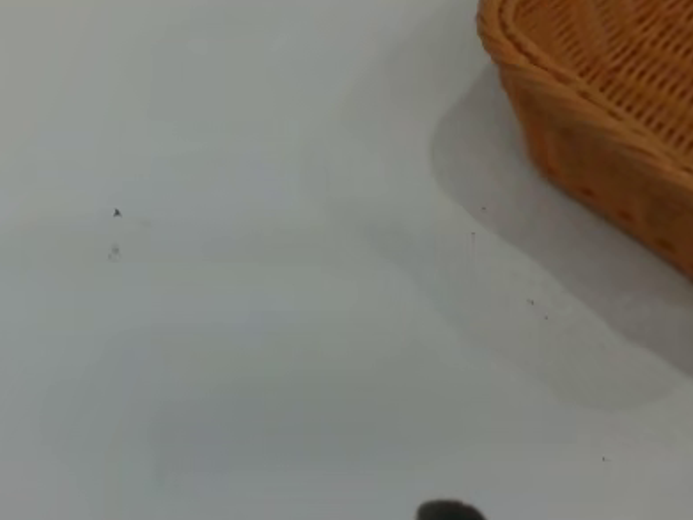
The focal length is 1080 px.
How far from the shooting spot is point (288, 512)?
43.6 cm

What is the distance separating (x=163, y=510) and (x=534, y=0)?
0.871 feet

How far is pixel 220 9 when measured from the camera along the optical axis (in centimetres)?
57.0

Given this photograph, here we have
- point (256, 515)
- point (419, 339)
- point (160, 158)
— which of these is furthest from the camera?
point (160, 158)

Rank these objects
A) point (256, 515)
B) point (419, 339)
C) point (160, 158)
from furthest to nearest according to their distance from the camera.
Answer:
point (160, 158), point (419, 339), point (256, 515)

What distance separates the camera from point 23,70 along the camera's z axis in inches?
21.61

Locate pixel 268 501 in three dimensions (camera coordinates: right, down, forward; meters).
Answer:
(-0.032, 0.099, 0.438)

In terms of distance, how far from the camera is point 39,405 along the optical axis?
1.503ft

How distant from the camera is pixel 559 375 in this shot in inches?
18.46

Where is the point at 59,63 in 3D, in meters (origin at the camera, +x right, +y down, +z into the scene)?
(-0.145, -0.100, 0.552)

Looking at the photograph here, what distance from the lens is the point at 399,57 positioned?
1.821 feet

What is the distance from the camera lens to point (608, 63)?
54.4 centimetres

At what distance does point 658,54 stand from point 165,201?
24.8 centimetres

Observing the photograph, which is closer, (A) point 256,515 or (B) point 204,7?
(A) point 256,515

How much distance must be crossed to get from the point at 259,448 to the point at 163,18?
24.2 cm

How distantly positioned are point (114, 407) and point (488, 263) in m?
0.179

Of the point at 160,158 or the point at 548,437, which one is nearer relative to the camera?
the point at 548,437

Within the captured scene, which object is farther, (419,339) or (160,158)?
(160,158)

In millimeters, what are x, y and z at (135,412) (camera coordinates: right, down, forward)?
(-90, 65, 457)

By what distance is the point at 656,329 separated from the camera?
48.0 centimetres

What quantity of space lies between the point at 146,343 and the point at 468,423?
14.4 centimetres

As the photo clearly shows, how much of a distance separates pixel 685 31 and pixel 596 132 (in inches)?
6.13

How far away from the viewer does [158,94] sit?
54.2cm
